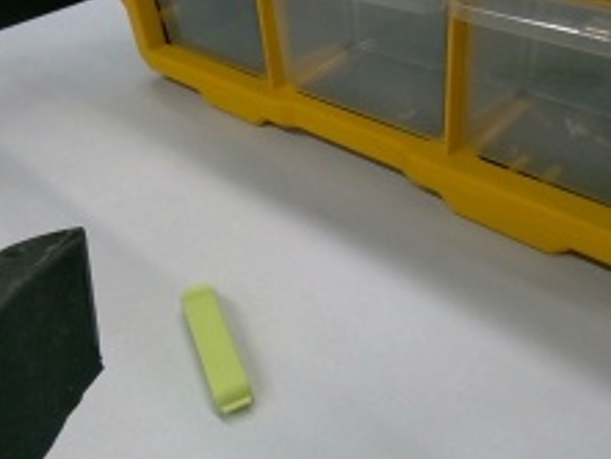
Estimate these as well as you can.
Estimate the distance from the camera to the point at (501, 136). Report lengths in inches.
Answer: 10.0 in
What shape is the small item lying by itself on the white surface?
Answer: long and narrow, with rounded ends
the depth at the point at (15, 308), in inches?
Answer: 2.9 in
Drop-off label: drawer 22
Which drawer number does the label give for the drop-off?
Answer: drawer 22
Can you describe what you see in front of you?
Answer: A small light green clip-like object lies on a white surface in front of a yellow organizer with clear drawers, with a dark gripper finger at the left edge.
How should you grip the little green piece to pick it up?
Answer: gently, across its narrow sides
